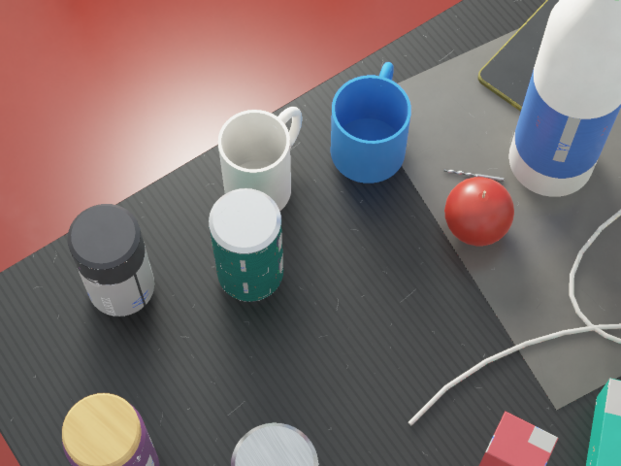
Operator: What's the minimum gripper opening that fits around the can at column 247, row 244?
Robot: 6.3cm.
Operator: Estimate the distance from the camera to the can at column 247, row 244.
Robot: 110.0cm.
Operator: What's the distance from my viewpoint to the jar at column 107, row 434?
Robot: 101.2cm.
